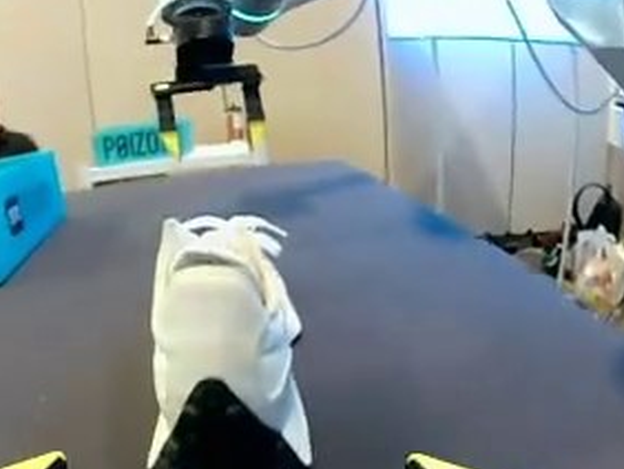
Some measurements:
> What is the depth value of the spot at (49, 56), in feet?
7.1 feet
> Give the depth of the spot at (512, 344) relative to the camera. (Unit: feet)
1.2 feet
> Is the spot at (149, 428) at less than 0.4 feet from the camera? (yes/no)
No
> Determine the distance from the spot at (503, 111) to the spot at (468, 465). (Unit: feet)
8.4 feet
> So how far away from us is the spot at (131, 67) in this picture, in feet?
7.4 feet
